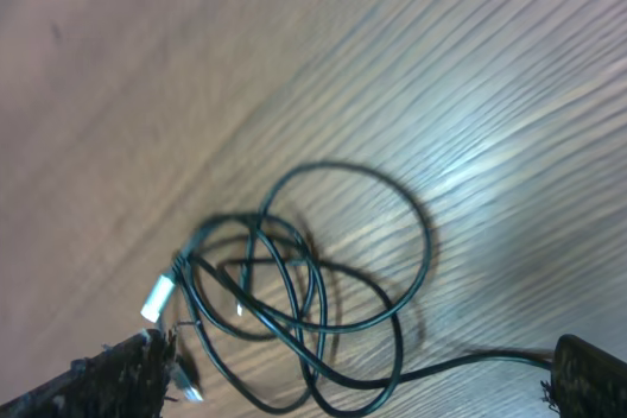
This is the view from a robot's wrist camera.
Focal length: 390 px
Question: Does the small connector at (158, 298) lie left or right of the jaws?
Answer: left

Question: would 5 cm of forward travel leave the gripper short of the small connector at (158, 298)
Answer yes or no.
Answer: yes

